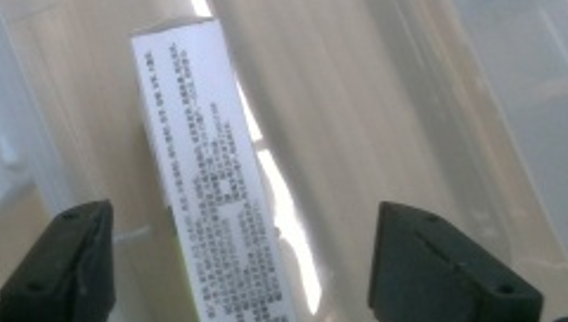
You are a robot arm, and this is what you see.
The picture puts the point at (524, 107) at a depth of 28.6 centimeters.
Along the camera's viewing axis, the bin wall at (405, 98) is 27.2 centimeters out.
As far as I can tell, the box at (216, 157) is 14.7 centimeters from the camera.
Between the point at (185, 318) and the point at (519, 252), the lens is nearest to the point at (185, 318).
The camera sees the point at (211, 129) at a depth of 14.8 centimeters.
